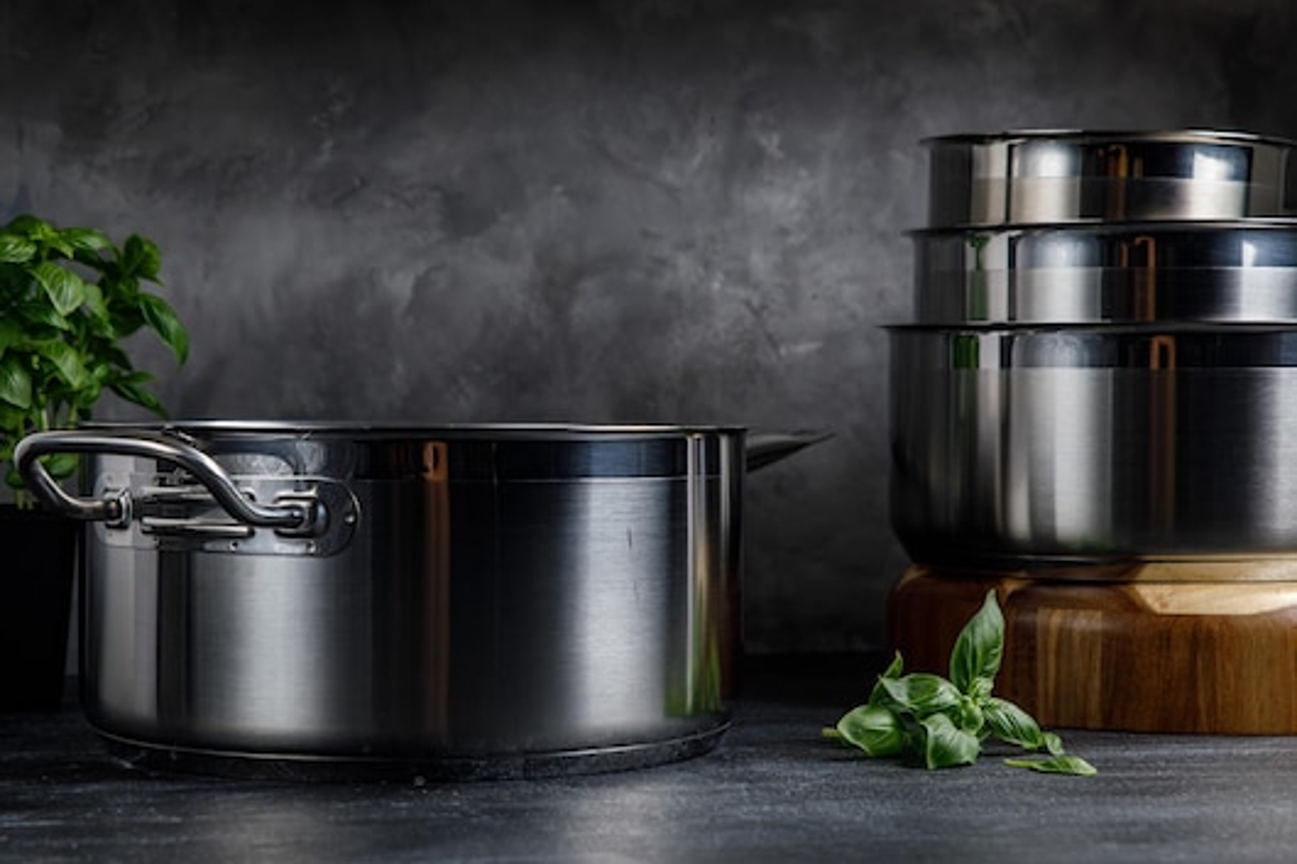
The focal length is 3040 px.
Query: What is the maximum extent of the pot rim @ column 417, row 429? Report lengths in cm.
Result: 25 cm
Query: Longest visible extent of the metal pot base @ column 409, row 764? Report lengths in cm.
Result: 23 cm
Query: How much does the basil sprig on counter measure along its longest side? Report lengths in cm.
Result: 11 cm
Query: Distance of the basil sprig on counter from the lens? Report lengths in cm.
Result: 122 cm
